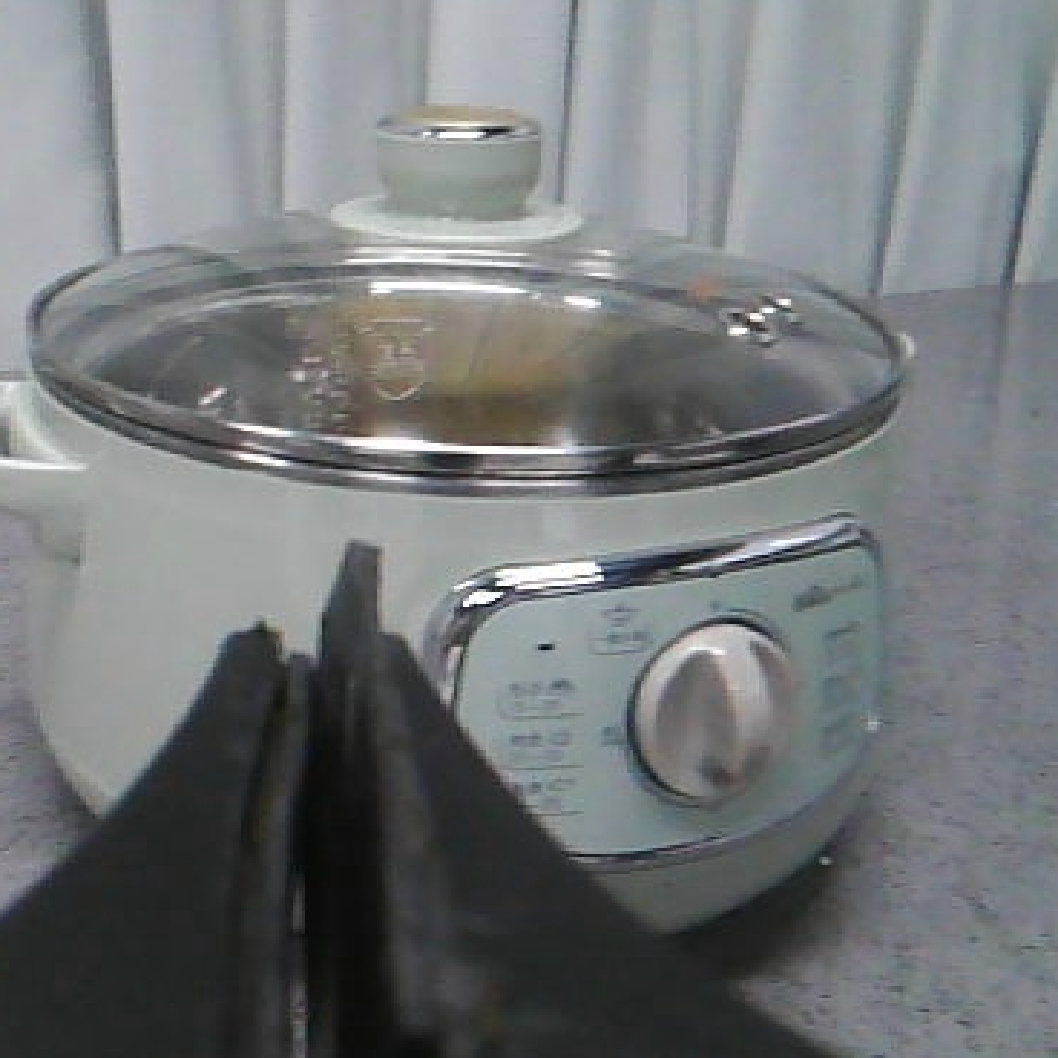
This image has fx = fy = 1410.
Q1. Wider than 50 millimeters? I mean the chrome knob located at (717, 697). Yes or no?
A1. No

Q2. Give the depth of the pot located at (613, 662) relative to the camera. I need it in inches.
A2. The depth is 11.7 inches.

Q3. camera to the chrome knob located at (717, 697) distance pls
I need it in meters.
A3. The chrome knob located at (717, 697) sits about 0.298 meters away.

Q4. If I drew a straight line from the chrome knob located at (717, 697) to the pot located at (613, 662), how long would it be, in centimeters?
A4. Around 2.3 centimeters.

